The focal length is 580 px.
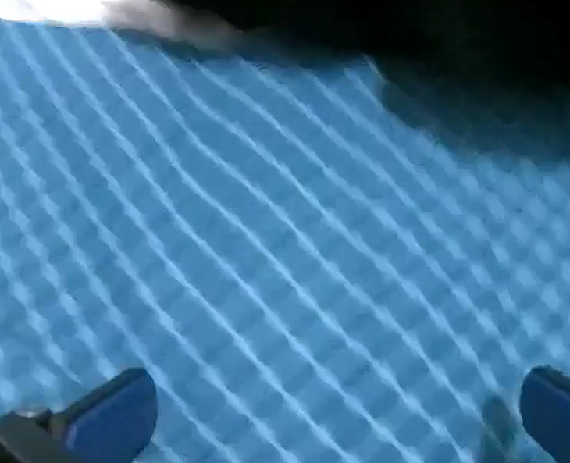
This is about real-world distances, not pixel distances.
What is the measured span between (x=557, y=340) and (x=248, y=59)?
15.4 centimetres

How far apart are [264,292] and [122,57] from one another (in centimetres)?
11.3

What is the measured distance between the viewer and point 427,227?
191 millimetres

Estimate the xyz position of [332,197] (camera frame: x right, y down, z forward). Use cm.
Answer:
(1.6, -1.1, 19.4)

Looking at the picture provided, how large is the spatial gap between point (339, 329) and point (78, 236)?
8.9 cm

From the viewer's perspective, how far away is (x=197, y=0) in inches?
8.36

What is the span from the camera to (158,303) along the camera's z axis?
0.570 feet

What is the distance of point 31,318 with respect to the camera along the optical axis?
0.17 meters

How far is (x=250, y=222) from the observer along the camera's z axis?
0.19 metres

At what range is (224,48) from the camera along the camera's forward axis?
0.22 m

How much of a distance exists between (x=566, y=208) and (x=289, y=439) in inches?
5.09

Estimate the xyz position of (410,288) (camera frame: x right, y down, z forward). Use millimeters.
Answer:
(40, 18, 180)

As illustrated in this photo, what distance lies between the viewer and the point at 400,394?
16.4cm

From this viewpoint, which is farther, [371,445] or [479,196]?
[479,196]

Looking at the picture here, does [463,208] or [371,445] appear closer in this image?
[371,445]

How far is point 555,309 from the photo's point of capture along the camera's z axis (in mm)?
178

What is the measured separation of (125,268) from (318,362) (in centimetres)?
6.7

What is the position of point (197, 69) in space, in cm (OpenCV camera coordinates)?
(-3.4, -6.2, 21.7)

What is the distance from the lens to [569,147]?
0.687 ft

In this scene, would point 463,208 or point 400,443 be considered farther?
point 463,208

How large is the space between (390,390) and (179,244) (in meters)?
0.08
